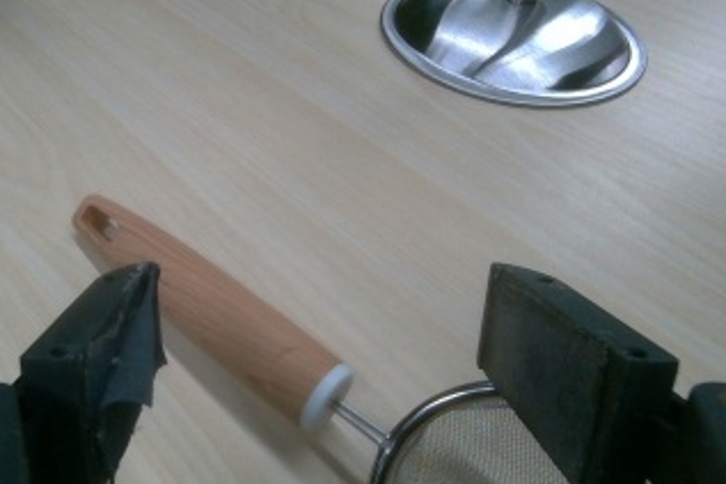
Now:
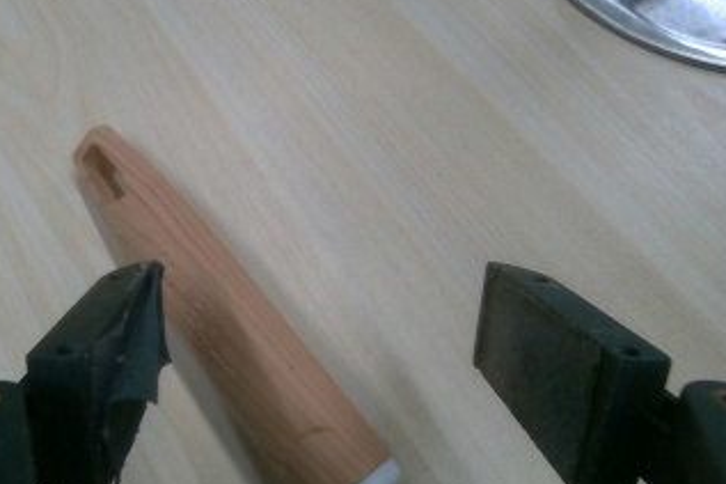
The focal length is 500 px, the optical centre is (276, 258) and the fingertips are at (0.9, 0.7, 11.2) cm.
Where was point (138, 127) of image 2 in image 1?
[118, 196]
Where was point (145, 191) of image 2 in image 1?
[137, 228]
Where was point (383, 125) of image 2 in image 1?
[305, 171]
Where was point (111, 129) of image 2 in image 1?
[100, 195]
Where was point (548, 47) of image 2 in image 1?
[417, 107]
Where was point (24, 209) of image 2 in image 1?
[35, 265]
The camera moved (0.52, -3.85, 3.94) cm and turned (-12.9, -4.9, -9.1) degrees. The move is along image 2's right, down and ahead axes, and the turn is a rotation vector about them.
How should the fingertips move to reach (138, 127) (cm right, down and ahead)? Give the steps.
Same point in image 1: (118, 196)
Lens distortion: small
Without the rotation = (118, 196) rotated by (12.9, 4.9, 9.1) degrees = (177, 57)
Disparity in y = 57 - 127 = -70 px
Pixels from centre = 57 - 258 = -201 px
Depth = (focal length * move down - pixels from centre * move ahead) / disparity = (500 * (-3.85) - (-201) * 3.94) / (-70) = (-1925 - (-791.94)) / (-70) = -1133.06 / (-70) = 16.2 cm
Right of the camera = (x - centre x) * depth / focal length = (138 - 276) * 16.2 / 500 = -4.5 cm
Down from the camera = (y - centre y) * depth / focal length = (127 - 258) * 16.2 / 500 = -4.2 cm
From the fingertips = (right, down, depth) - fingertips = (-4.5, -4.2, 16.2) - (0.9, 0.7, 11.2) = (-5.4, -4.9, 5.0) cm
Is that point where the fingertips would close? no
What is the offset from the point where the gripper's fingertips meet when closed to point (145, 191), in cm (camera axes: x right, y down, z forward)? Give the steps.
Same point in image 1: (137, 228)
Lens distortion: small
Without the rotation = (137, 228) rotated by (12.9, 4.9, 9.1) degrees = (193, 94)
Disparity in y = 94 - 191 = -97 px
Pixels from centre = 94 - 258 = -164 px
Depth = (focal length * move down - pixels from centre * move ahead) / disparity = (500 * (-3.85) - (-164) * 3.94) / (-97) = (-1925 - (-646.16)) / (-97) = -1278.84 / (-97) = 13.2 cm
Right of the camera = (x - centre x) * depth / focal length = (145 - 276) * 13.2 / 500 = -3.5 cm
Down from the camera = (y - centre y) * depth / focal length = (191 - 258) * 13.2 / 500 = -1.8 cm
From the fingertips = (right, down, depth) - fingertips = (-3.5, -1.8, 13.2) - (0.9, 0.7, 11.2) = (-4.4, -2.5, 2.0) cm
Is that point where the fingertips would close? no
